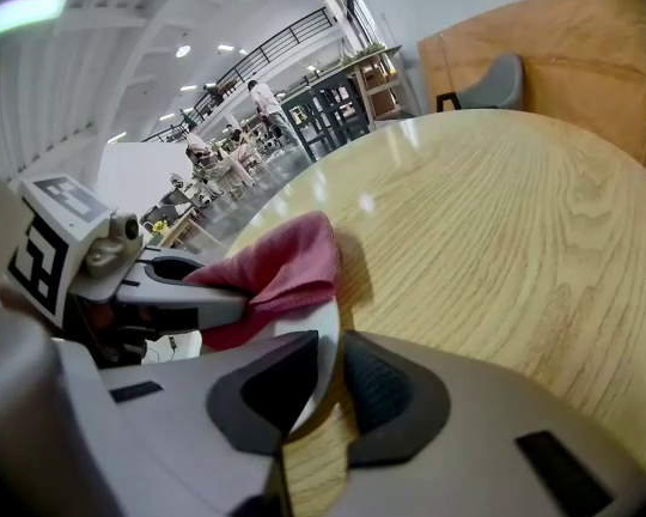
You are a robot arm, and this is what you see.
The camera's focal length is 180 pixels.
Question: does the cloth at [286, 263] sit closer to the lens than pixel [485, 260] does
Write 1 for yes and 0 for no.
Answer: 0

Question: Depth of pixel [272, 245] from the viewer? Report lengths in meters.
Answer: Around 0.147 meters.

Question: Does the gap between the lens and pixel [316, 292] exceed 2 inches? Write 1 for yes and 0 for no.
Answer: 1

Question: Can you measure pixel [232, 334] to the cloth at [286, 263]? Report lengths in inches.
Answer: Around 3.0 inches.

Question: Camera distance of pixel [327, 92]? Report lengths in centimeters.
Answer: Around 157.9 centimeters.

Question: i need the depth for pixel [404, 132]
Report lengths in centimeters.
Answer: Around 24.7 centimeters.

